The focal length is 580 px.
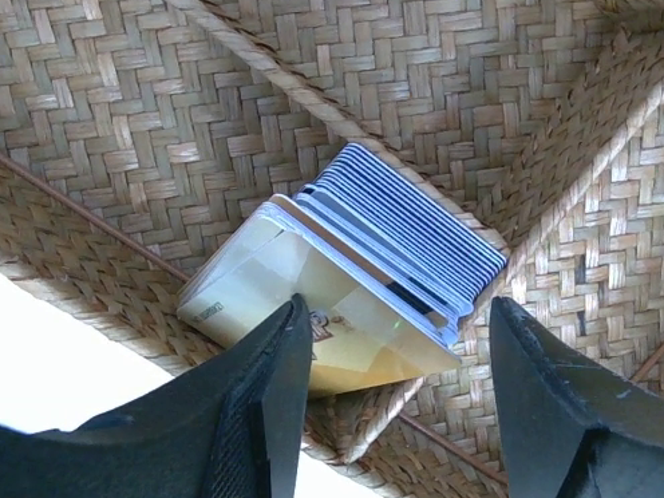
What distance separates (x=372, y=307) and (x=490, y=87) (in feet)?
0.328

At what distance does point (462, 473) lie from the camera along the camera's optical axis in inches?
8.93

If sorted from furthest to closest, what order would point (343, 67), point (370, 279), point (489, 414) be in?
point (489, 414) > point (343, 67) > point (370, 279)

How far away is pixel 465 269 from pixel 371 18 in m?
0.095

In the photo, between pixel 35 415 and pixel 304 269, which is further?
pixel 35 415

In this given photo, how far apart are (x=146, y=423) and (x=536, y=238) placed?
11.2 centimetres

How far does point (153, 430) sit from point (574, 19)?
0.187 metres

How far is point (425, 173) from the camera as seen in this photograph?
20.3 cm

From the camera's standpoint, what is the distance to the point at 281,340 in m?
0.114

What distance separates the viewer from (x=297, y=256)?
141 mm

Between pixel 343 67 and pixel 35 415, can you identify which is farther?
pixel 35 415

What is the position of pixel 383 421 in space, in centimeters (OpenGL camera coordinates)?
(1.5, -4.9, -16.7)

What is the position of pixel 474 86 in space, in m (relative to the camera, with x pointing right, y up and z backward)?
(0.050, 0.057, -0.197)

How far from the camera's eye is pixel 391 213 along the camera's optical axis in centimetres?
14.8

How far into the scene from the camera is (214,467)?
7.2 cm

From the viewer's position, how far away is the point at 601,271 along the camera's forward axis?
0.705 feet

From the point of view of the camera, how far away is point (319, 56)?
0.641 ft

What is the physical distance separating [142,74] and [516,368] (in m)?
0.157

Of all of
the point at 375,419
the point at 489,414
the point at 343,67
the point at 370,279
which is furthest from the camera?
the point at 489,414

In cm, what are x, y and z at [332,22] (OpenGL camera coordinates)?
(0.1, 7.6, -19.2)

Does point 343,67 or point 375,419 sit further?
point 343,67

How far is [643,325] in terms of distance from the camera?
0.220m

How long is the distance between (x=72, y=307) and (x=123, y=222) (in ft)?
0.193
